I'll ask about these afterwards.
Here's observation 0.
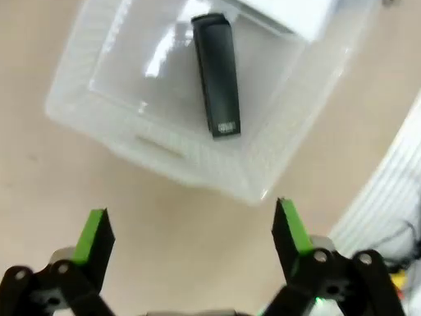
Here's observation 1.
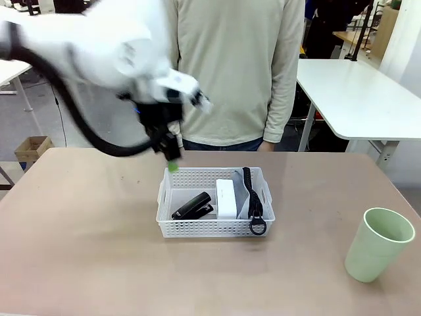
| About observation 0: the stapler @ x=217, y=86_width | 3.3 cm. |
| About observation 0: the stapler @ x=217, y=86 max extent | 11.8 cm. |
